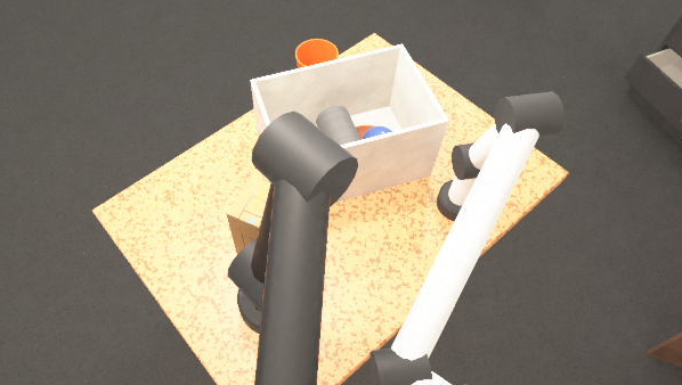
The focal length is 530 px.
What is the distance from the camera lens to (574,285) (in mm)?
1851

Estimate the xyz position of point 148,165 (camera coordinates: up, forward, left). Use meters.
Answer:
(0.105, 2.018, 0.756)

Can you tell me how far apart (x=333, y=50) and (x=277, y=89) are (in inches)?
7.48

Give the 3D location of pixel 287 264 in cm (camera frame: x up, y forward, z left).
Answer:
(-8.0, 58.9, 6.0)

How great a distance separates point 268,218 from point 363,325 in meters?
0.307

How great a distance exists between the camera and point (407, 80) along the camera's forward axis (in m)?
1.023

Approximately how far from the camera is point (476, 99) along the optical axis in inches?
89.73

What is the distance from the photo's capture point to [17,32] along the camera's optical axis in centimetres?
238.7

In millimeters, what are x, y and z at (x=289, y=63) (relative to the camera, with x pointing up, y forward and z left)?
(582, 2350, 236)

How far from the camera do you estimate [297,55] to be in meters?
1.089

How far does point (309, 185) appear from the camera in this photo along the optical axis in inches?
23.55

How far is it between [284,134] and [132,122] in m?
1.724

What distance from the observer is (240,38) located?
242.4 cm

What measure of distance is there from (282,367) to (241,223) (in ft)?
1.021

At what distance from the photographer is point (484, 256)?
1.888 meters

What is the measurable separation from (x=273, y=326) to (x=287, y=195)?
14.7cm

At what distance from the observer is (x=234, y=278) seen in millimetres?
801
